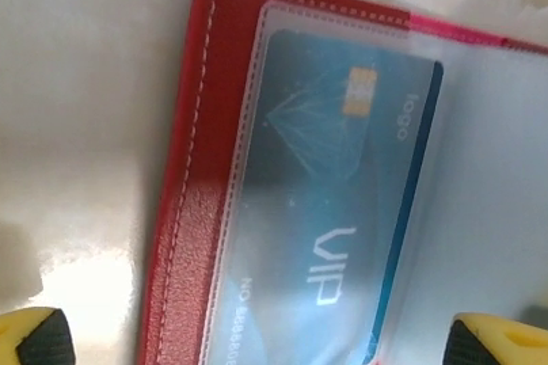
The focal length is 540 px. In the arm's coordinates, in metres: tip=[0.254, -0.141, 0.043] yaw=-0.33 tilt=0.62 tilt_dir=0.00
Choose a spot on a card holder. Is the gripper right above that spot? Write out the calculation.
Card holder: at (179, 219)
Where the gripper would land: (191, 276)
Error right in the picture ≈ -0.002 m
Error up in the picture ≈ 0.013 m
Picture right, in the arm's axes = (cos(yaw), sin(yaw)) = (cos(-0.33), sin(-0.33)) = (0.946, -0.324)
Picture up, in the arm's axes = (-sin(yaw), cos(yaw)) = (0.324, 0.946)
Move = error right · picture right + error up · picture up = -0.002 · (0.946, -0.324) + 0.013 · (0.324, 0.946) = (0.002, 0.013) m
Goal = tip + move = (0.254, -0.141) + (0.002, 0.013) = (0.256, -0.128) m
Distance to move = √(0.002² + 0.013²) = 0.013 m
Lined up (within 0.02 m)? 0.013 < 0.02, so yes
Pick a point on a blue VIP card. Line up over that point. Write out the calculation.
Blue VIP card: at (331, 232)
Where the gripper would land: (191, 276)
Error right in the picture ≈ 0.036 m
Error up in the picture ≈ 0.002 m
Picture right, in the arm's axes = (cos(yaw), sin(yaw)) = (cos(-0.33), sin(-0.33)) = (0.946, -0.324)
Picture up, in the arm's axes = (-sin(yaw), cos(yaw)) = (0.324, 0.946)
Move = error right · picture right + error up · picture up = 0.036 · (0.946, -0.324) + 0.002 · (0.324, 0.946) = (0.035, -0.010) m
Goal = tip + move = (0.254, -0.141) + (0.035, -0.010) = (0.289, -0.151) m
Distance to move = √(0.035² + (-0.010)²) = 0.036 m
Already lined up (within 0.02 m)? 0.036 ≥ 0.02, so no
